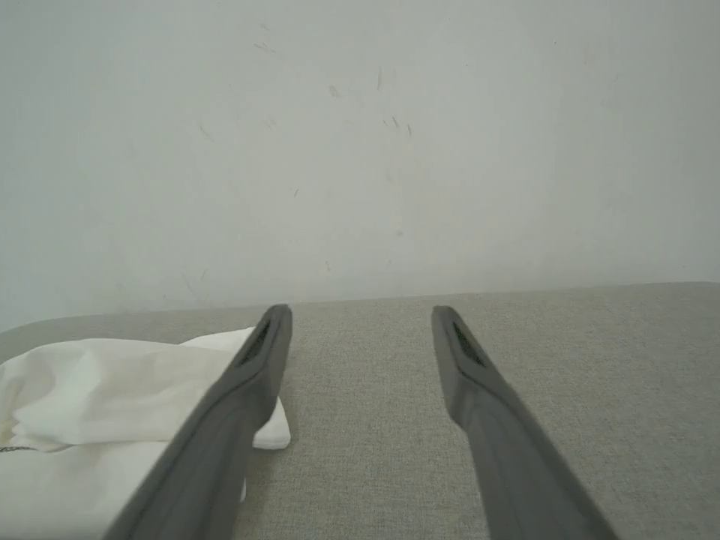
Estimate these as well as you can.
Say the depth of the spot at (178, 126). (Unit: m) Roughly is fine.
0.55 metres

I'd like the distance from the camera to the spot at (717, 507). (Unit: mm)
197 millimetres

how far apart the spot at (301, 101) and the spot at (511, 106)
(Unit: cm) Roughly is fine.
29 centimetres

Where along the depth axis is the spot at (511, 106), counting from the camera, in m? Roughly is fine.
0.49 metres

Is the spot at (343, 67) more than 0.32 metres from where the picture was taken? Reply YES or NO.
YES

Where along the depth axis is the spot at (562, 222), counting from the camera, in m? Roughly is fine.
0.56 metres

